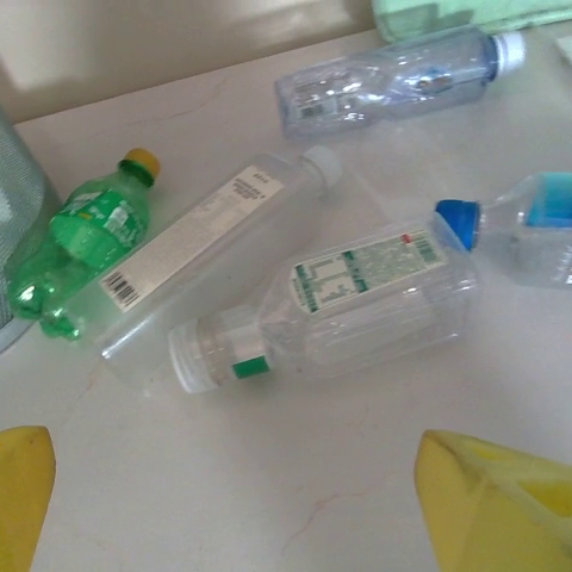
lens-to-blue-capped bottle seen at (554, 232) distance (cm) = 23.4
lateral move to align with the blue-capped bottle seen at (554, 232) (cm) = right: 16.2
